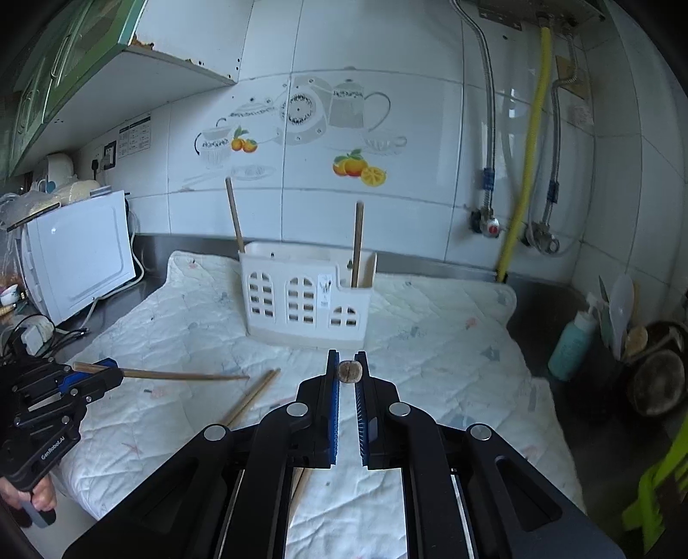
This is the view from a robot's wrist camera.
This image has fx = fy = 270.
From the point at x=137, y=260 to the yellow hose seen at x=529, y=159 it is 96 centimeters.
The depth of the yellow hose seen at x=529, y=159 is 33 centimeters.
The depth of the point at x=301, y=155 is 46 centimeters.
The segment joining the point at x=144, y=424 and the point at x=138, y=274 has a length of 54 centimeters.
